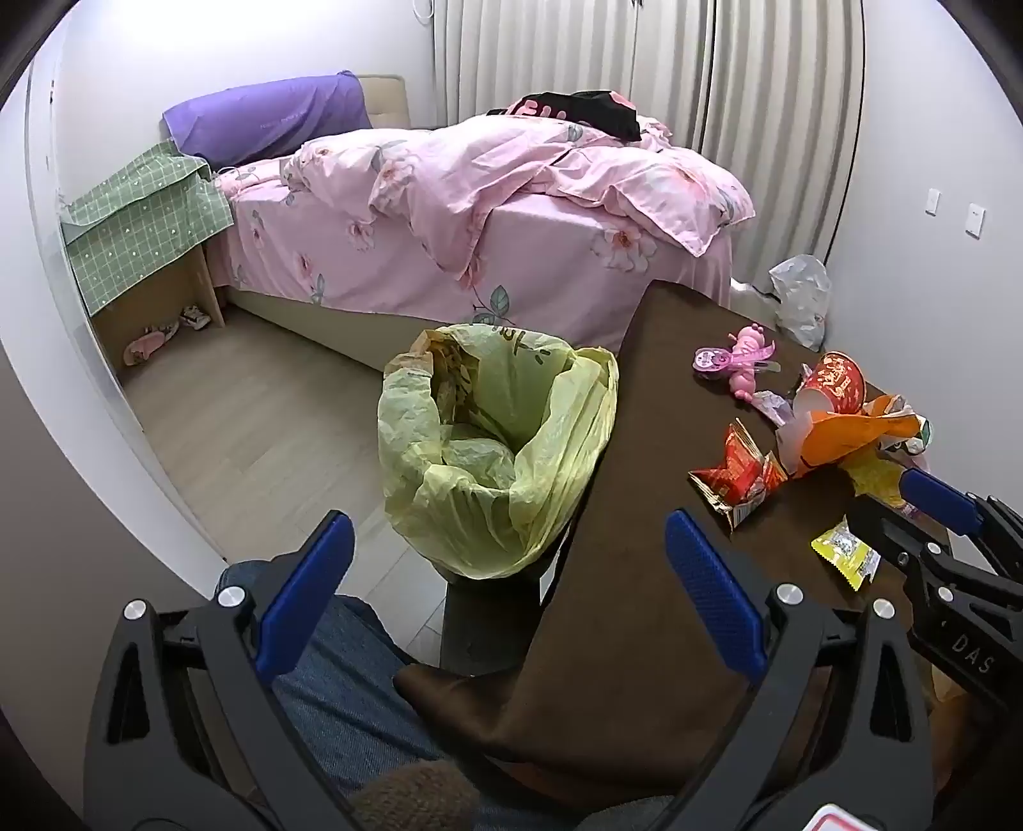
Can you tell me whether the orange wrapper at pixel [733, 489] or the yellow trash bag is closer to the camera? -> The orange wrapper is closer to the camera.
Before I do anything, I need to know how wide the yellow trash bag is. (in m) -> 0.181 m, roughly.
